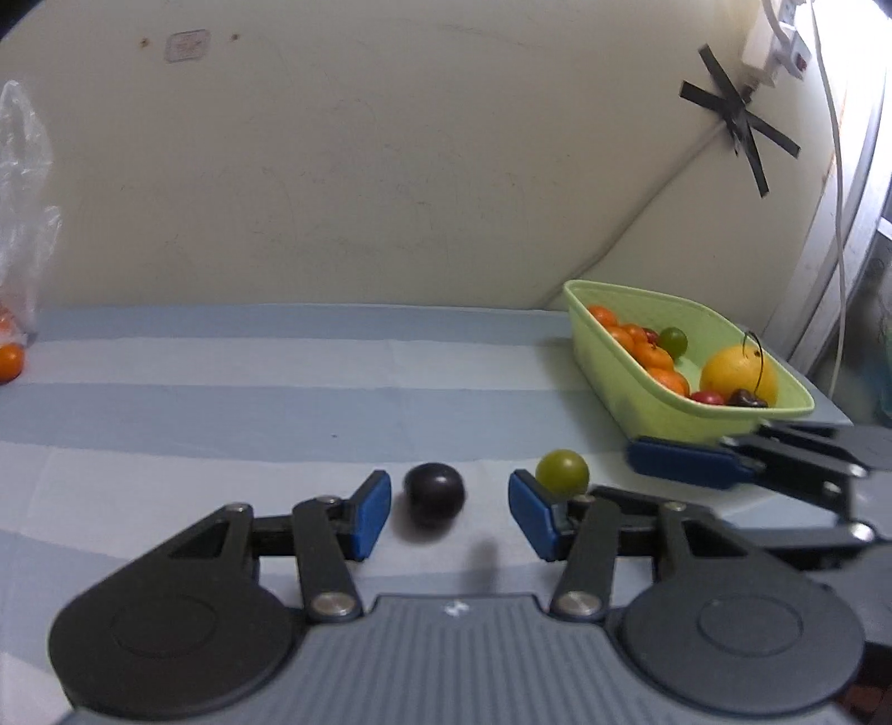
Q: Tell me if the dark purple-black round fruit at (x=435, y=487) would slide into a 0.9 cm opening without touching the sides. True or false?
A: False.
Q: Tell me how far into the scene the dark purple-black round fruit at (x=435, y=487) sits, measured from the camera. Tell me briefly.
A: The dark purple-black round fruit at (x=435, y=487) sits about 15.8 cm away.
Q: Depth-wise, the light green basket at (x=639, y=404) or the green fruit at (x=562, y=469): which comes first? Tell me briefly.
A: The green fruit is nearer.
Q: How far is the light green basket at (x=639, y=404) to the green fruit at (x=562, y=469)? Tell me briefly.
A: It comes to 6.8 cm.
